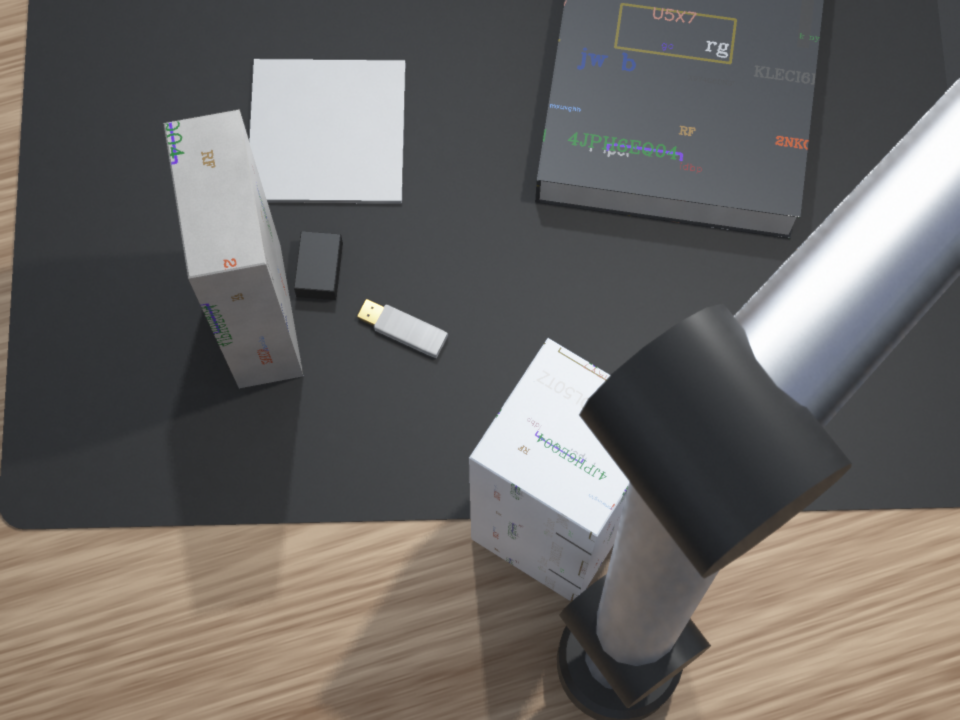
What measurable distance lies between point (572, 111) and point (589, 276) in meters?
0.099

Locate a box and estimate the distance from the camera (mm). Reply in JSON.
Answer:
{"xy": [233, 247], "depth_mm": 858}

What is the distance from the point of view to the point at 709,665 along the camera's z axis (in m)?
0.987

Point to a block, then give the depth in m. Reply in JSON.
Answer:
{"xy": [318, 265], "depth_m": 1.039}

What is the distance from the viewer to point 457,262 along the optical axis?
1057 mm

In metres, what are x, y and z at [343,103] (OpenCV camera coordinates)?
(-0.084, -0.158, 1.084)

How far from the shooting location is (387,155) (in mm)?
1073

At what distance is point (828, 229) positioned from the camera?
1.665ft

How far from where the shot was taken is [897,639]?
99.1 cm

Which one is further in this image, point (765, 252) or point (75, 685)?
point (765, 252)

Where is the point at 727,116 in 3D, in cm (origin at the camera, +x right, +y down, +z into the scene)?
(14.8, -14.5, 104.8)

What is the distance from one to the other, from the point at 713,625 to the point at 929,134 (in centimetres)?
52.2

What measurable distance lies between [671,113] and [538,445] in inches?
11.91

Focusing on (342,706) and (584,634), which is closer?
(584,634)

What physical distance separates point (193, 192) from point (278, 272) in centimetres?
11.2

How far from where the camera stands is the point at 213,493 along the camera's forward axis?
3.329 ft

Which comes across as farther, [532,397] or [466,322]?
[466,322]

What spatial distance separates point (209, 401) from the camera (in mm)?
1031

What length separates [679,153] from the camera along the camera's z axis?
104.1 centimetres
